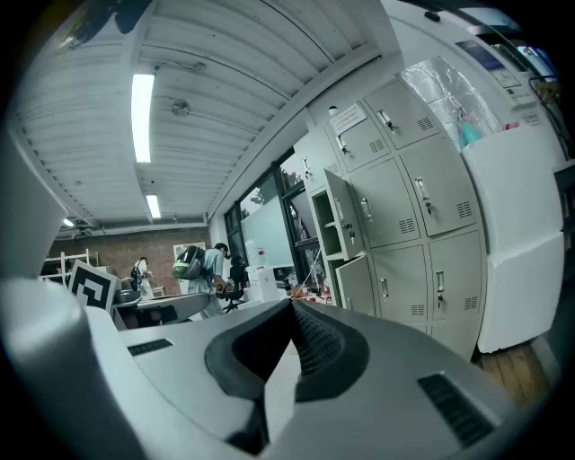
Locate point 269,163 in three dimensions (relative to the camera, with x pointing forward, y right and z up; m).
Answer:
(2.427, -0.375, 1.279)

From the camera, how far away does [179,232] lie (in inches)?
156.12

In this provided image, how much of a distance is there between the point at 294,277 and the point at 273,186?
1716 millimetres

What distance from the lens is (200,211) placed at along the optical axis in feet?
14.051

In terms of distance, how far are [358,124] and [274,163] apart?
1920mm

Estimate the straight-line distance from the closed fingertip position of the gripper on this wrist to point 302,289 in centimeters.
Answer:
183.4

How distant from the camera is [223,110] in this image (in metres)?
1.375

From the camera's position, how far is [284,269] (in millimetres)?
2494

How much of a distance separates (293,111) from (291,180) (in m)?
1.031

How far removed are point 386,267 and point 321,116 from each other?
5.691 ft

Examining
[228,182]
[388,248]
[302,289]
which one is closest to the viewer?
[388,248]

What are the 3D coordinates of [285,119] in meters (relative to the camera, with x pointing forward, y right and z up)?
(1.608, -0.051, 1.584)

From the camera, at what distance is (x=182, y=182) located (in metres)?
2.551

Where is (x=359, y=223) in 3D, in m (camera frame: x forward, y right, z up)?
(0.743, 0.413, 0.046)

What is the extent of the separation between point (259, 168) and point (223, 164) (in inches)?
30.73

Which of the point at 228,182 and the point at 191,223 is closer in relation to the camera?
the point at 228,182

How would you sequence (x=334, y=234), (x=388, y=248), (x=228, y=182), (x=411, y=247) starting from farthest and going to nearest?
(x=228, y=182), (x=334, y=234), (x=388, y=248), (x=411, y=247)

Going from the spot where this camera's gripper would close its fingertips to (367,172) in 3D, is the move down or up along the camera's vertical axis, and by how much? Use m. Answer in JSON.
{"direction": "up", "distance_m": 0.384}

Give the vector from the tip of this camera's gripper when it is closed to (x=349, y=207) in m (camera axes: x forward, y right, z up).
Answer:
(0.609, 0.346, 0.187)

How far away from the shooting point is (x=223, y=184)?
318.0 cm

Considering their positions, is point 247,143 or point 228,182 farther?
point 228,182

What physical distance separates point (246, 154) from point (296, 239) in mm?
1831

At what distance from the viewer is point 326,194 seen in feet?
3.284

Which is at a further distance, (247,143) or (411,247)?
(247,143)

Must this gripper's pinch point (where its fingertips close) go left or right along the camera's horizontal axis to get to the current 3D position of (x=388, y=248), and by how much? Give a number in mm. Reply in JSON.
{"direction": "right", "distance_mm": 544}

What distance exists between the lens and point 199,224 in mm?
4426

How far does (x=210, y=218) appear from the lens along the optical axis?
4.498 meters
